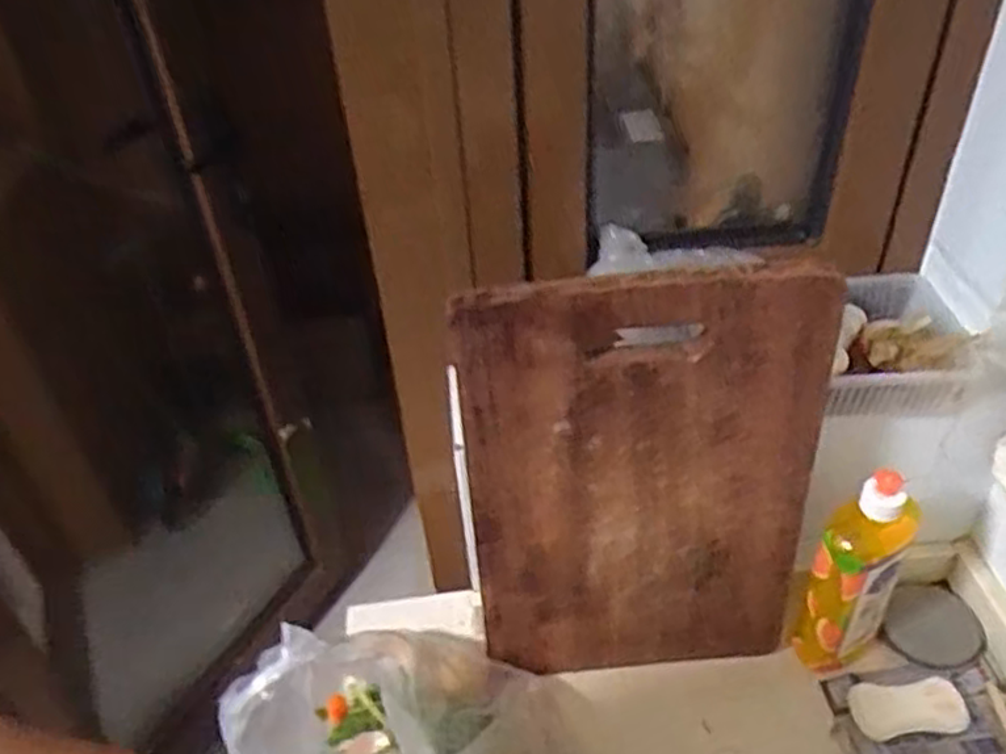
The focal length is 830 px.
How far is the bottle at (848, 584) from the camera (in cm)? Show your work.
Edges: (893, 469), (815, 673)
Real span ≈ 17.3 cm
Span in pixels = sqrt((893 - 815)^2 + (673 - 469)^2) = 218 px
Depth = focal length * real span / span in pixels = 830 * 17.3 / 218 = 65.9 cm
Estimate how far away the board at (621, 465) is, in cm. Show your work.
Edges: (640, 272), (640, 665)
Real span ≈ 29.5 cm
Span in pixels = 665 - 272 = 393 px
Depth = focal length * real span / span in pixels = 830 * 29.5 / 393 = 62.3 cm
